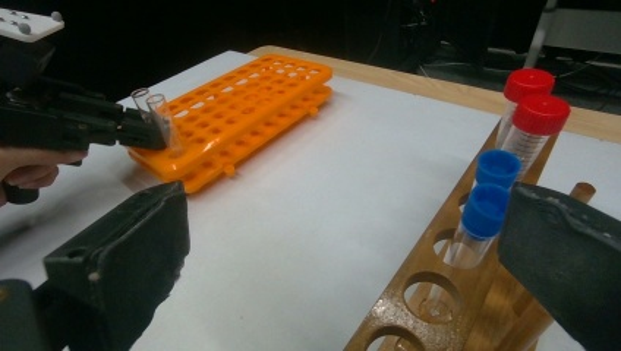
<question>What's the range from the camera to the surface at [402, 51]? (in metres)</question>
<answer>Depth: 1.645 m.</answer>
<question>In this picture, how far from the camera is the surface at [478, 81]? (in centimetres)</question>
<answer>Somewhere near 168.8 cm.</answer>
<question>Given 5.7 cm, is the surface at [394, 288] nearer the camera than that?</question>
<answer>No.</answer>
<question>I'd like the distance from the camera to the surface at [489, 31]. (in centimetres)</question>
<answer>It's roughly 141.5 cm from the lens.</answer>
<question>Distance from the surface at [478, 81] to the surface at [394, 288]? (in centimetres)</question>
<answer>~185.9 cm</answer>
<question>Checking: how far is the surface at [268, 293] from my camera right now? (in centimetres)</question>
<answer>I'd say 23.3 cm.</answer>
